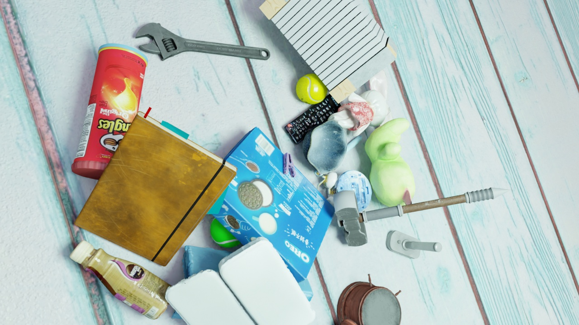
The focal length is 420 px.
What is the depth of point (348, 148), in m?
0.907
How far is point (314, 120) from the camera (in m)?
0.890
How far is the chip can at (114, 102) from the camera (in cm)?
68.5
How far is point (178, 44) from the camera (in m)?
0.816
